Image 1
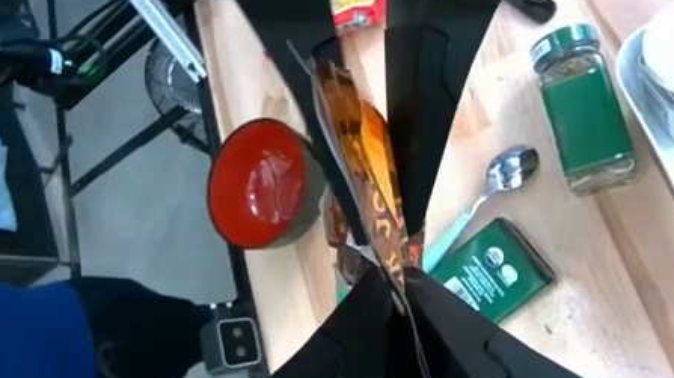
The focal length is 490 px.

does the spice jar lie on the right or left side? Right
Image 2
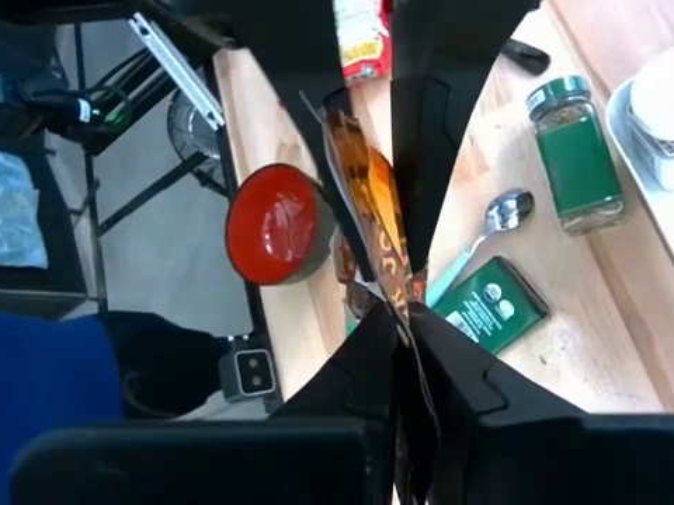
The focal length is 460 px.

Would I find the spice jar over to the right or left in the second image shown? Right
